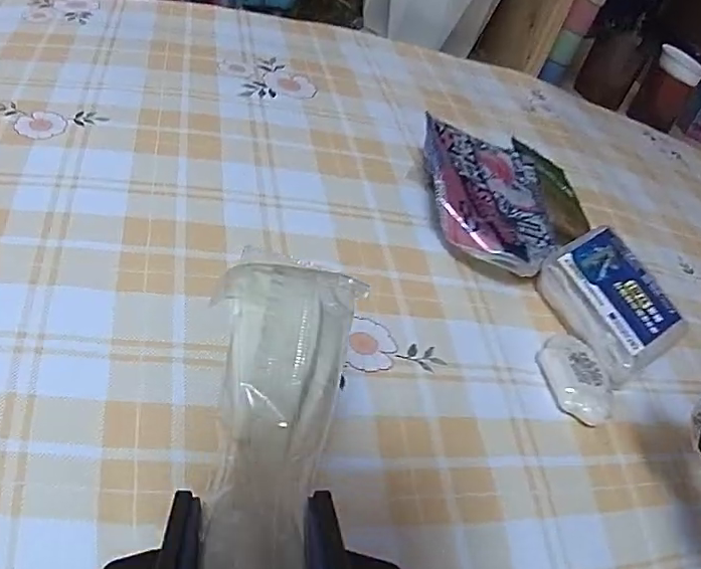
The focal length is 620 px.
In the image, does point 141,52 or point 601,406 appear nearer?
point 601,406

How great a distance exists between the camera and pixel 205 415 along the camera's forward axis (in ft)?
0.728

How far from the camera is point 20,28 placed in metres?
0.391

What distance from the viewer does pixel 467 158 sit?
37.5 cm

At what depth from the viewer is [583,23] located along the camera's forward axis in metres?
0.612

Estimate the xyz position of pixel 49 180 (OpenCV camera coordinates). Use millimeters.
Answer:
(-149, -56, 283)

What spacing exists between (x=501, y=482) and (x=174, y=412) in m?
0.137

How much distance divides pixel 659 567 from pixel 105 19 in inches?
20.15

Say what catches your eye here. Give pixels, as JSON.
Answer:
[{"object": "clear sleeve", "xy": [274, 425]}]

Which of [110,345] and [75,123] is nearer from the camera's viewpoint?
[110,345]

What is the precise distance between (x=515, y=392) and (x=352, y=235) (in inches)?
4.53

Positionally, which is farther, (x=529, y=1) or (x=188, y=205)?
(x=529, y=1)

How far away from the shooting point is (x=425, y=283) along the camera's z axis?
1.038 ft

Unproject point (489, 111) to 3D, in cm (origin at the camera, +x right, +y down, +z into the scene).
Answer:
(12.0, -14.7, 50.5)

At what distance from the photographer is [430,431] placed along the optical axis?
0.252m

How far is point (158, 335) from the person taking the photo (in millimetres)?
241

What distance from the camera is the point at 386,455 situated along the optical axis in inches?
9.32

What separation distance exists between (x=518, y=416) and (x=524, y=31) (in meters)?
0.477
